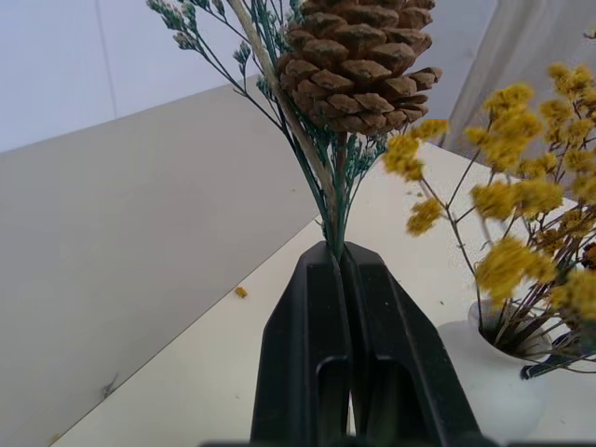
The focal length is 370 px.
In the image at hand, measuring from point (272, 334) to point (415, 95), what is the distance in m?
0.07

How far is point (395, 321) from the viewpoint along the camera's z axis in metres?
0.07

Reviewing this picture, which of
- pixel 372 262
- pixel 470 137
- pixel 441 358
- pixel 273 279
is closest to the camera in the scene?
pixel 441 358

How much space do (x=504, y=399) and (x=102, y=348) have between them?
30.1cm

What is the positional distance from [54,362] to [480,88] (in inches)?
47.75

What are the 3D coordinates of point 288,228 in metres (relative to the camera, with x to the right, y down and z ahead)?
(-0.013, 0.005, 0.462)

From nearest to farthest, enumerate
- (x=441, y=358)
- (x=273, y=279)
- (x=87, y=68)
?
(x=441, y=358)
(x=273, y=279)
(x=87, y=68)

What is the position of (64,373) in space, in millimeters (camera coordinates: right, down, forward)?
(-183, 117, 283)

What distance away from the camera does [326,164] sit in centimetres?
9.7

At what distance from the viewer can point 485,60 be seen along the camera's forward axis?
103.4 centimetres

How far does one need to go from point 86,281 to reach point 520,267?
1.197 ft

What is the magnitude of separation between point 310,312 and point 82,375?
0.30m

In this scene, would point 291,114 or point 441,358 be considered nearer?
point 441,358

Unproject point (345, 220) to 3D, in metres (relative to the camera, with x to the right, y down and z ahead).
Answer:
(0.013, -0.001, 0.099)

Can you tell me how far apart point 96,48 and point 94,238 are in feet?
0.93

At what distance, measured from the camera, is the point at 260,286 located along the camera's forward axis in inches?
15.10

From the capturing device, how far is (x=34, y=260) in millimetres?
365

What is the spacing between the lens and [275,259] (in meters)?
0.42

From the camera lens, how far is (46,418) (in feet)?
0.84

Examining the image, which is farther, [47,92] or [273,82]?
[47,92]

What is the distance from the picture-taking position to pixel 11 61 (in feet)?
1.41

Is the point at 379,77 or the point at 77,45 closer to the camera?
the point at 379,77

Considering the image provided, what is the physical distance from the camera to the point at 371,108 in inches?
3.39
